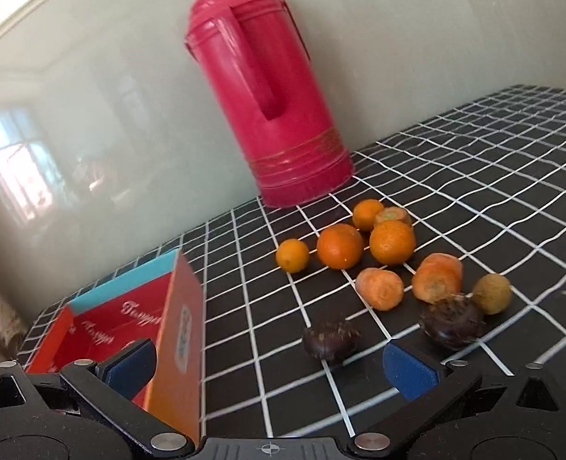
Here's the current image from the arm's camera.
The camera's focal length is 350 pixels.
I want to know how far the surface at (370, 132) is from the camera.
596 millimetres
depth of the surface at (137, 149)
536 millimetres
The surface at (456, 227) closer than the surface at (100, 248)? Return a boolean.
true
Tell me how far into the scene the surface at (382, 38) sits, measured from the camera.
543 millimetres
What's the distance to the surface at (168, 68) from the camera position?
503 millimetres
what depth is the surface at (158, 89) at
511 millimetres
